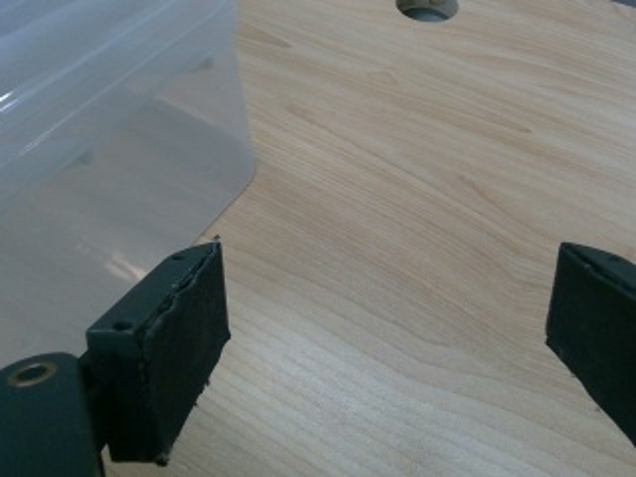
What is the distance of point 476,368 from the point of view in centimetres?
18.5

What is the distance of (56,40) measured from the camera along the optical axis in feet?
0.406

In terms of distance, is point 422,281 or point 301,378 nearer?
point 301,378

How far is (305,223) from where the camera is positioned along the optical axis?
0.229 metres

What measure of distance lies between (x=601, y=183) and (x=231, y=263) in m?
0.212

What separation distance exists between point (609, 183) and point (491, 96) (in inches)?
3.61

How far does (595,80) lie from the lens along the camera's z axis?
0.936 ft

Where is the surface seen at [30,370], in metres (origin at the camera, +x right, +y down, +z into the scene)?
(-0.042, 0.019, 0.066)

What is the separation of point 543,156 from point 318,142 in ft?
0.444

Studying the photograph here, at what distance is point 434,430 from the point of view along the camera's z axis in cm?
17.3

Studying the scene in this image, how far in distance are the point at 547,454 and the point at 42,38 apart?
22.2 cm

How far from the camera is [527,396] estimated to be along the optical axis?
0.178 metres

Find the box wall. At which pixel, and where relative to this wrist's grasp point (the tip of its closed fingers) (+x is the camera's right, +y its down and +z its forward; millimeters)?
(48, 120), offset (-93, -42, 17)

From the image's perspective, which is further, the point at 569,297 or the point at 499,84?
the point at 499,84

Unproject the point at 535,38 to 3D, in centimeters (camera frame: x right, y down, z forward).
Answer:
(16.4, -15.0, 31.2)

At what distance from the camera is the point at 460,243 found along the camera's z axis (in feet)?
0.719

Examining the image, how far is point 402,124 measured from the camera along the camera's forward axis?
0.876 feet

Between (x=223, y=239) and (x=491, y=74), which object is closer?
(x=223, y=239)
